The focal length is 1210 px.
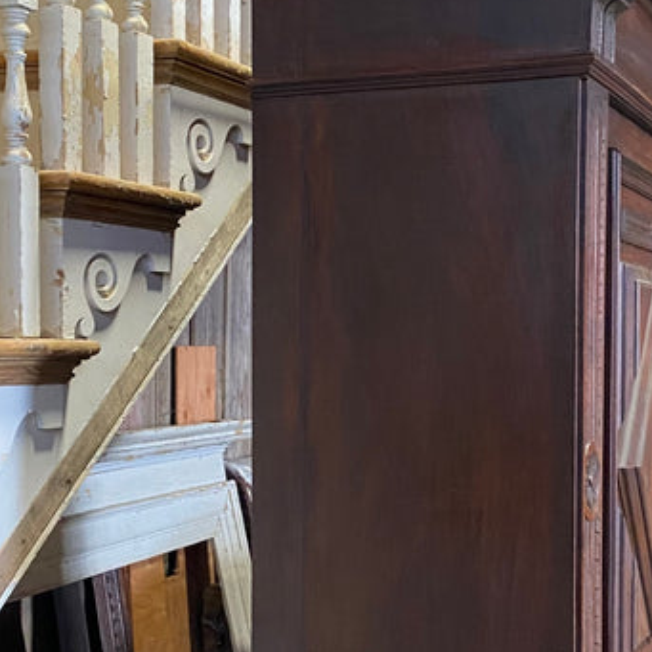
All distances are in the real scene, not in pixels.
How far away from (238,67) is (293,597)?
0.95 metres

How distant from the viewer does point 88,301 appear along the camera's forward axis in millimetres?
1604

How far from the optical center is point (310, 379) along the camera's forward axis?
1.13 m

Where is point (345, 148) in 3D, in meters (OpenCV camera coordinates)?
(0.02, -0.16, 1.12)

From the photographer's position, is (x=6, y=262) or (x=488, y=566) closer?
(x=488, y=566)

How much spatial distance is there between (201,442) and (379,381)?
2.26 meters

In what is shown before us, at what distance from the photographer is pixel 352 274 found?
1.12 metres

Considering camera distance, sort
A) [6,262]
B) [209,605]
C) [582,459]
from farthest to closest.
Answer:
[209,605] → [6,262] → [582,459]

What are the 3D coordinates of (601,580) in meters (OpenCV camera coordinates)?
(0.25, 0.23, 1.09)

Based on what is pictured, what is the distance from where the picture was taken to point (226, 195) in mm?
1917

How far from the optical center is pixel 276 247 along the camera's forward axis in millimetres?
1150

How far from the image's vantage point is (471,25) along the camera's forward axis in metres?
1.05

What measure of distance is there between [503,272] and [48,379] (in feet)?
2.24

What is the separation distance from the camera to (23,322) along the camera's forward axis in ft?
4.90

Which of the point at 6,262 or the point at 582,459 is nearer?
the point at 582,459

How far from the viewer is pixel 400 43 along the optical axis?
108cm

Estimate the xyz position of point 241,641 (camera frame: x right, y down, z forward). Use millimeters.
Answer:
(-227, 852, 3241)

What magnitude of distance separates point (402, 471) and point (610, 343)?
0.22 meters

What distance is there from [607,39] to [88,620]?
2.10 metres

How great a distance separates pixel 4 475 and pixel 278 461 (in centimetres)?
47

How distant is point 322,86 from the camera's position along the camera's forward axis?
1126mm

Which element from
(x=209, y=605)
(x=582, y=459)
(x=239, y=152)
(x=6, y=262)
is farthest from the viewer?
(x=209, y=605)

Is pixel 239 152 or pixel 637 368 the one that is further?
pixel 239 152
